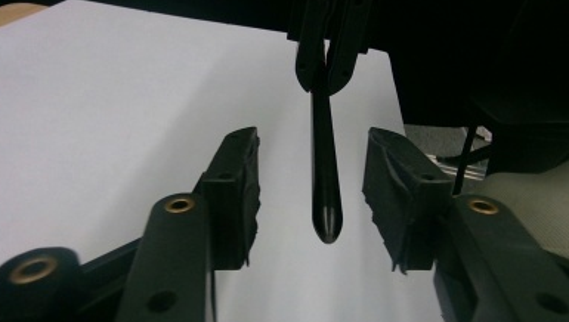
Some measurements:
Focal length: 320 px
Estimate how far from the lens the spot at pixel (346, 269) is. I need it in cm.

20.2 cm.

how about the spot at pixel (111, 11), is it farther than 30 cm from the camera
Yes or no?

Yes.

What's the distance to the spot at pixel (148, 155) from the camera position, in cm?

26.4 cm.

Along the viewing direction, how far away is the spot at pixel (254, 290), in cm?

18.5 cm.

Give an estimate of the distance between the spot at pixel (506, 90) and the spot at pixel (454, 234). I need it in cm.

45.4 cm.

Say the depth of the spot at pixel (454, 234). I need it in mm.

70 mm.

